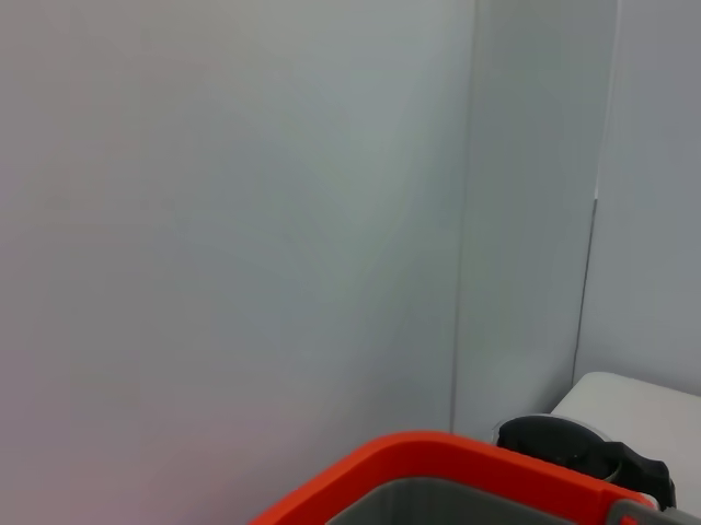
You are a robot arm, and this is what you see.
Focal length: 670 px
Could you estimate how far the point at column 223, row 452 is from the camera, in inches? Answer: approx. 12.4 in
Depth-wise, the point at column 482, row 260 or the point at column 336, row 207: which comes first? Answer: the point at column 336, row 207
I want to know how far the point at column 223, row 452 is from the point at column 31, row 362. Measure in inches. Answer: approx. 4.5 in
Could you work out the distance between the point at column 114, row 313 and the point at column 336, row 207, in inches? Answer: approx. 5.4 in
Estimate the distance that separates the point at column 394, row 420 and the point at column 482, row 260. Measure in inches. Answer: approx. 5.9 in
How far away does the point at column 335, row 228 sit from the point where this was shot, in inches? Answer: approx. 13.8 in
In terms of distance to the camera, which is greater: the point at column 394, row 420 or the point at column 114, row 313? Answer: the point at column 394, row 420
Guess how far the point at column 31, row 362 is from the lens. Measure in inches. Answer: approx. 9.0 in
